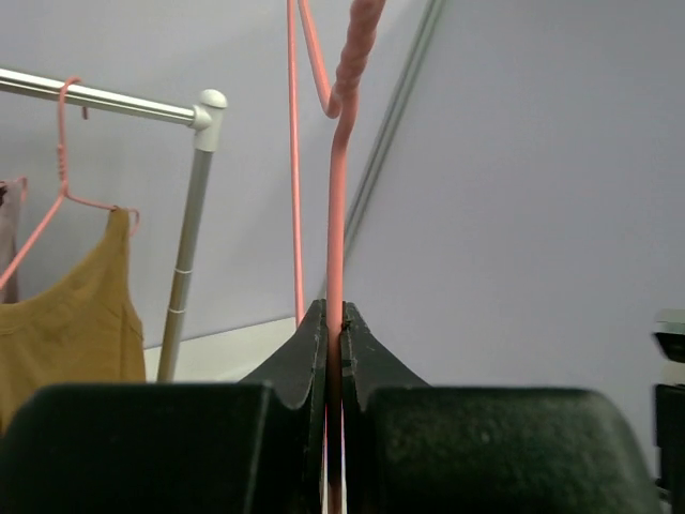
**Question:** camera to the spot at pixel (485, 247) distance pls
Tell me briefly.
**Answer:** 865 mm, roughly.

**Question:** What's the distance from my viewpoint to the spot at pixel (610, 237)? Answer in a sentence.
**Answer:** It's roughly 714 mm from the lens.

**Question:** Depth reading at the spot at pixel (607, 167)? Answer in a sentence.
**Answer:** It's 708 mm away.

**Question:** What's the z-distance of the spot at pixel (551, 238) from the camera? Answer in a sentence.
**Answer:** That's 777 mm.

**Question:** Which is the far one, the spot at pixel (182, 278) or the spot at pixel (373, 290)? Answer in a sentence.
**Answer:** The spot at pixel (373, 290) is more distant.

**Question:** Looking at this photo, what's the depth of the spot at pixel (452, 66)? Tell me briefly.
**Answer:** Roughly 878 mm.

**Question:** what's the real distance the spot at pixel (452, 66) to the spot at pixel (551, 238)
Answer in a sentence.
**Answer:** It's about 414 mm.

